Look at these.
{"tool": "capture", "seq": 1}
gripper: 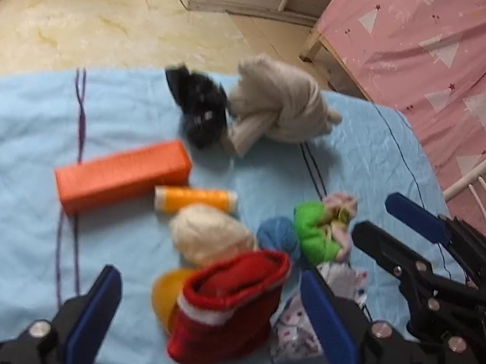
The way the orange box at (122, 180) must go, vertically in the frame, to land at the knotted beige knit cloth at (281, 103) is up.
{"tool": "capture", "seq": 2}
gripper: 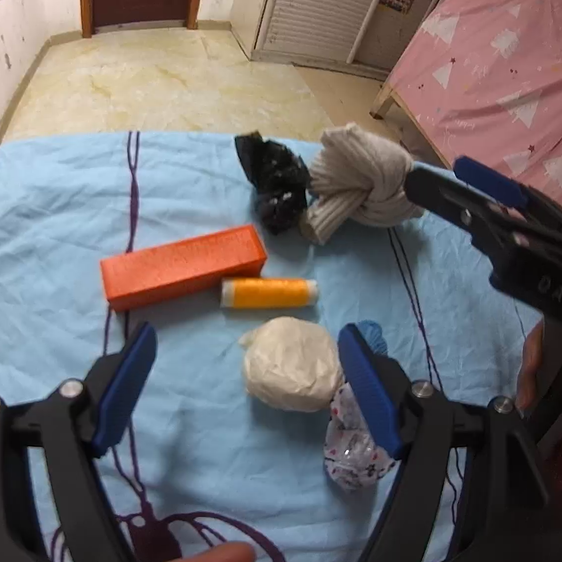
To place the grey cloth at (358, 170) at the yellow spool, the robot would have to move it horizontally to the left in the image.
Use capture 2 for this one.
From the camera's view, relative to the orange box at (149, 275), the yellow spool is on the right.
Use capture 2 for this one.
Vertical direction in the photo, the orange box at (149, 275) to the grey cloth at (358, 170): up.
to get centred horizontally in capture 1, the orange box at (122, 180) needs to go right.
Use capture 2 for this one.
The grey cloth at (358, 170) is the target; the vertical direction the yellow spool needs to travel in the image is up.
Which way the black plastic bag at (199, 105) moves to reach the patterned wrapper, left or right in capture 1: right.
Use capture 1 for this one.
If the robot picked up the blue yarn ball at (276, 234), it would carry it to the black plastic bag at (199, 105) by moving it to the left in the frame.
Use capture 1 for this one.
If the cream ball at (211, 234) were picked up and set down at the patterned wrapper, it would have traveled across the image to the right.
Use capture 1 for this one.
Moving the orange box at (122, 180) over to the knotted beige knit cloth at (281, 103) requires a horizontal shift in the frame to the right.
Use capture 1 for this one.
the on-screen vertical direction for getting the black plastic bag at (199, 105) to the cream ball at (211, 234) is down
